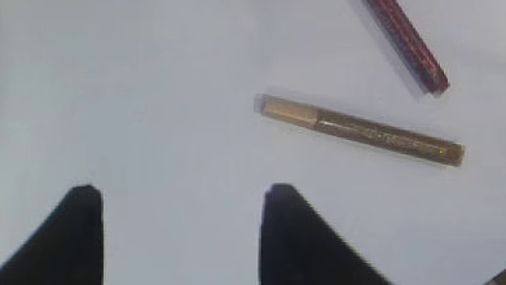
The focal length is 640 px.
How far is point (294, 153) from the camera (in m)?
0.391
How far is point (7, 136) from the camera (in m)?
0.374
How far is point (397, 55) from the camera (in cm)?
39.9
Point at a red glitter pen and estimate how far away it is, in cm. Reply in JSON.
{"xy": [419, 60], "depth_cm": 39.0}
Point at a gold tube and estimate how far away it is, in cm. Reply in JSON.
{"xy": [405, 141], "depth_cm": 38.8}
